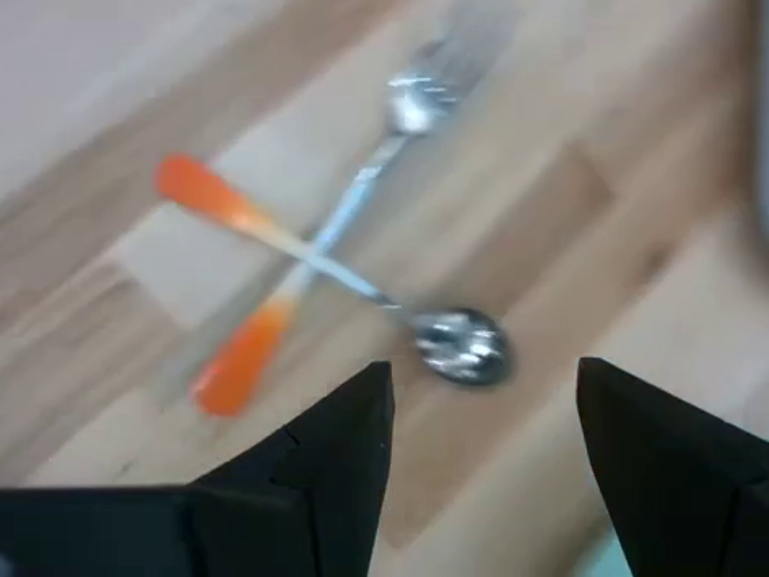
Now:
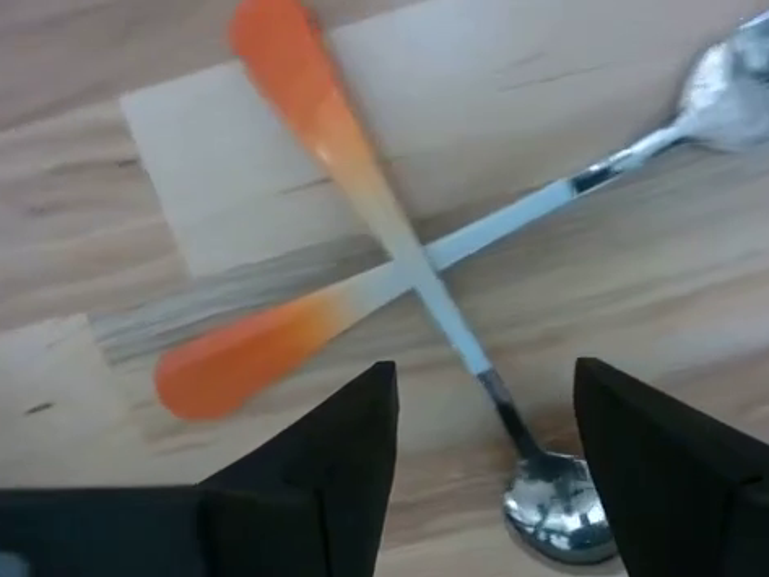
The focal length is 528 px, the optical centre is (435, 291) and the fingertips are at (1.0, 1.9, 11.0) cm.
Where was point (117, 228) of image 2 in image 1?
[131, 326]
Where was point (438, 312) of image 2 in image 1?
[339, 276]
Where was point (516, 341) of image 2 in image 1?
[387, 273]
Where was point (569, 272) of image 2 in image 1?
[393, 223]
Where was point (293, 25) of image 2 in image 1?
[192, 167]
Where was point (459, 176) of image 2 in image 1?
[312, 201]
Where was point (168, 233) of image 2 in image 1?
[162, 313]
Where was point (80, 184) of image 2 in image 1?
[98, 312]
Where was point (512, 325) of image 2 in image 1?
[381, 266]
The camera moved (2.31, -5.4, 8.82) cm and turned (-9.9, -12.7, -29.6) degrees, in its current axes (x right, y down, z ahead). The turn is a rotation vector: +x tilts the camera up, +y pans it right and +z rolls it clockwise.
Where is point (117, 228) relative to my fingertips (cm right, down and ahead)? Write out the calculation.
Match in image 1: (131, 326)
Lens distortion: small
Without the rotation = (131, 326) rotated by (9.9, 12.7, 29.6) degrees = (304, 123)
Parallax in x = 304 - 117 = 187 px
Pixels from centre = 304 - 435 = -131 px
Depth = (focal length * move right - pixels from centre * move ahead) / parallax = (528 * 2.31 - (-131) * 8.82) / 187 = (1219.68 - (-1155.42)) / 187 = 2375.1 / 187 = 12.7 cm
Right of the camera = (x - centre x) * depth / focal length = (117 - 435) * 12.7 / 528 = -7.6 cm
Down from the camera = (y - centre y) * depth / focal length = (228 - 291) * 12.7 / 528 = -1.5 cm
Offset = (right, down, depth) - fingertips = (-7.6, -1.5, 12.7) - (1.0, 1.9, 11.0) = (-8.6, -3.4, 1.7) cm
Would closing now pinch that exact spot? no
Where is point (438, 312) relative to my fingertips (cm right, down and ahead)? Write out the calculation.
Match in image 1: (339, 276)
Lens distortion: small
Without the rotation = (339, 276) rotated by (9.9, 12.7, 29.6) degrees = (495, 171)
Parallax in y = 171 - 312 = -141 px
Pixels from centre = 171 - 291 = -120 px
Depth = (focal length * move down - pixels from centre * move ahead) / parallax = (528 * (-5.4) - (-120) * 8.82) / (-141) = (-2851.2 - (-1058.4)) / (-141) = -1792.8 / (-141) = 12.7 cm
Right of the camera = (x - centre x) * depth / focal length = (438 - 435) * 12.7 / 528 = 0.1 cm
Down from the camera = (y - centre y) * depth / focal length = (312 - 291) * 12.7 / 528 = 0.5 cm
Offset = (right, down, depth) - fingertips = (0.1, 0.5, 12.7) - (1.0, 1.9, 11.0) = (-0.9, -1.4, 1.7) cm
Would closing now pinch that exact spot? no
